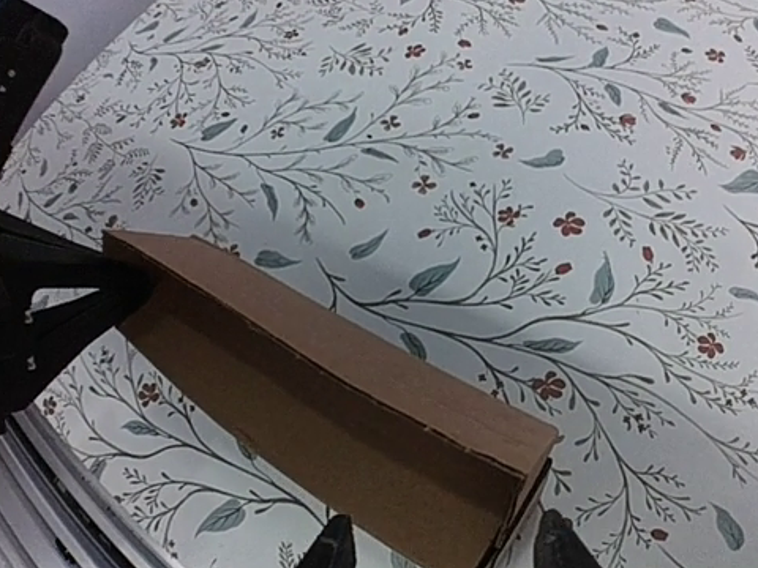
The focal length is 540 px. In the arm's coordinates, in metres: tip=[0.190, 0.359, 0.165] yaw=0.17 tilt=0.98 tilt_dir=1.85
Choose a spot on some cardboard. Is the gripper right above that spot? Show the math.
Cardboard: pixel (436, 466)
Where the gripper would land: (478, 540)
Offset right in the picture: about -0.013 m
Offset up in the picture: about 0.026 m
Picture right, in the arm's axes = (cos(yaw), sin(yaw)) = (cos(0.17), sin(0.17)) = (0.986, 0.169)
Picture up, in the arm's axes = (-sin(yaw), cos(yaw)) = (-0.169, 0.986)
Move = offset right * picture right + offset up * picture up = -0.013 * (0.986, 0.169) + 0.026 * (-0.169, 0.986) = (-0.017, 0.023) m
Target = tip + move = (0.190, 0.359) + (-0.017, 0.023) = (0.173, 0.382) m
Distance to move = sqrt((-0.017)^2 + 0.023^2) = 0.029 m
Lined up (within 0.02 m)? 0.029 >= 0.02, so no
